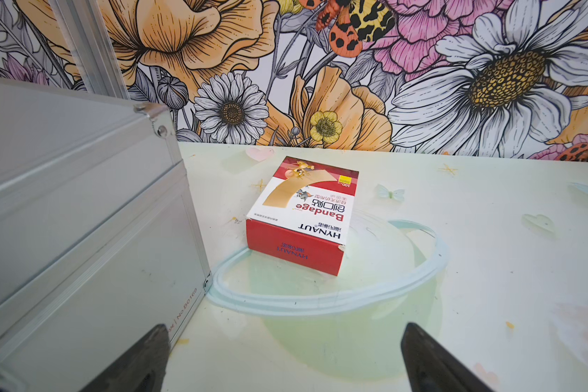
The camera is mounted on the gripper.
### Approach-axis distance from fingertips to the red-and-white box at (x=299, y=214), please.
15.1 cm.

### Is the red-and-white box at (x=299, y=214) positioned to the left or right of the gripper in this frame?
Right.

